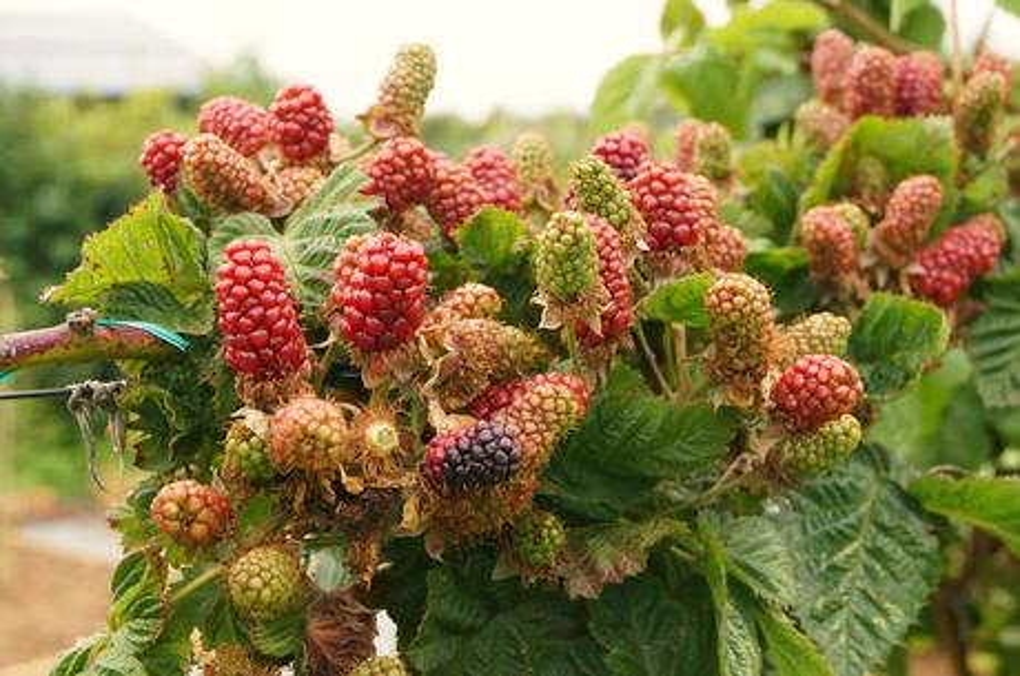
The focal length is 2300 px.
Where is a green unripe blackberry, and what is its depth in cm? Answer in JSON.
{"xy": [566, 258], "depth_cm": 56.7}
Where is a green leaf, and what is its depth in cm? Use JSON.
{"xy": [633, 453], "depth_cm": 61.5}
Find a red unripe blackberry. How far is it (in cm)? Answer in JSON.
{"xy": [258, 313], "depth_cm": 55.8}
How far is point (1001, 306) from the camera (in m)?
0.785
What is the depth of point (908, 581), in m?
0.705
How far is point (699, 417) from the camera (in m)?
0.610
